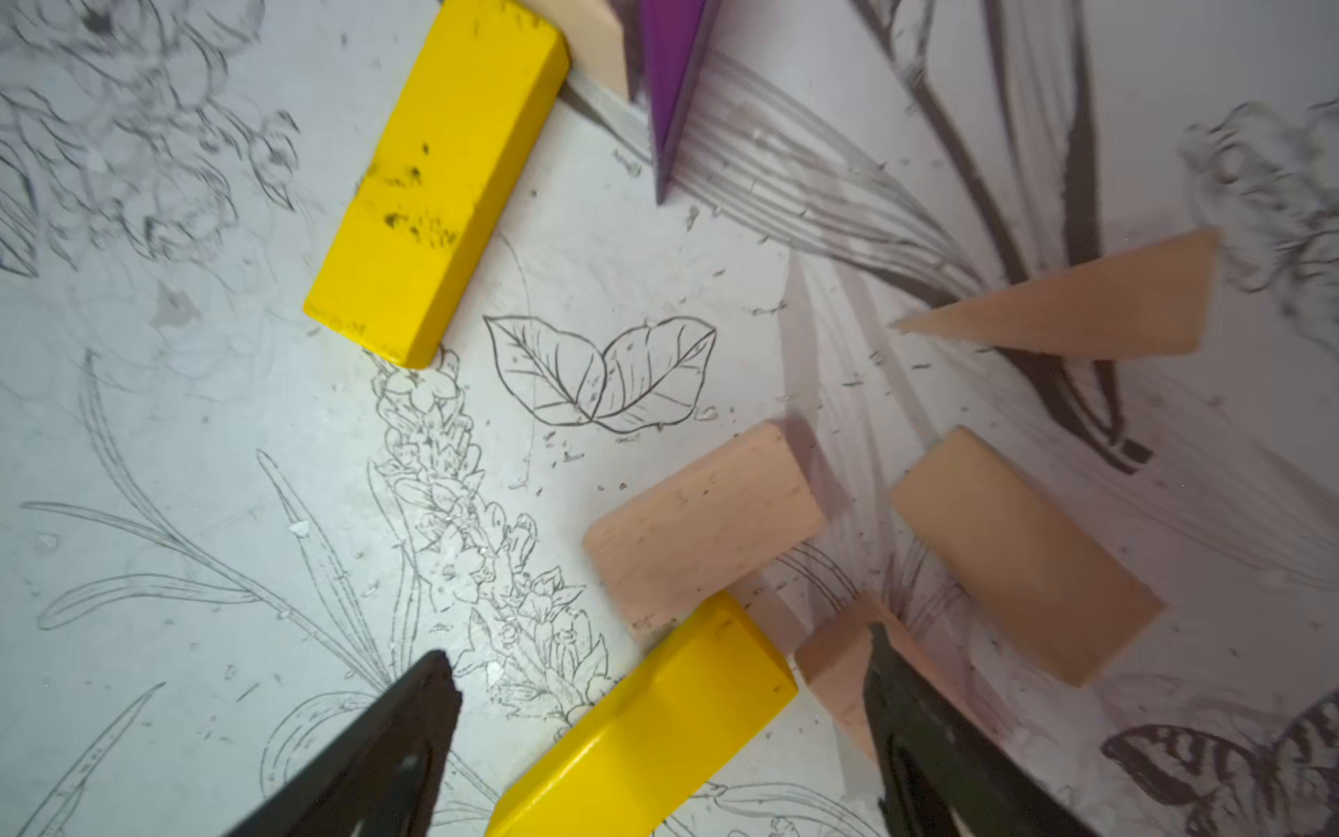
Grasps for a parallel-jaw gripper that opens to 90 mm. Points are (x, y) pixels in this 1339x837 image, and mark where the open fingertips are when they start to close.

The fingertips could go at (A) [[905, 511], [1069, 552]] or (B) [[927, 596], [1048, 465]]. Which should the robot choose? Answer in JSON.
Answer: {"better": "B", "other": "finger_hits_object"}

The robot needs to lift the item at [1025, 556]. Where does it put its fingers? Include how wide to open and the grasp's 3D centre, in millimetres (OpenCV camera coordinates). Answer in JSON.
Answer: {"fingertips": [[939, 677], [1121, 477]], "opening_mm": 73, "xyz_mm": [106, 45, 133]}

